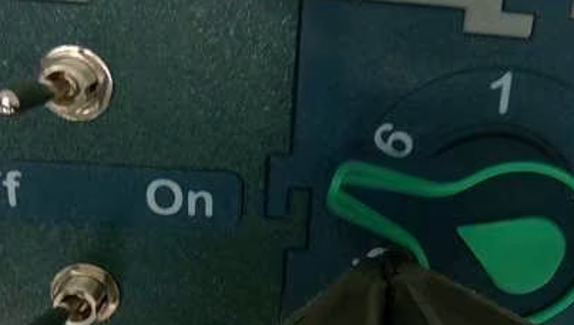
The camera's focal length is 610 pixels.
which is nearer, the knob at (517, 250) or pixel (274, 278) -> knob at (517, 250)
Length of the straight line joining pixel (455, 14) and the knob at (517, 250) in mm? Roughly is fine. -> 54
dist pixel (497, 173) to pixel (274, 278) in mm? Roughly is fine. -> 63
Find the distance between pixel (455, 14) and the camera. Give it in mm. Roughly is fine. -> 134
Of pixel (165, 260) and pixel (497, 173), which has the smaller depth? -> pixel (497, 173)
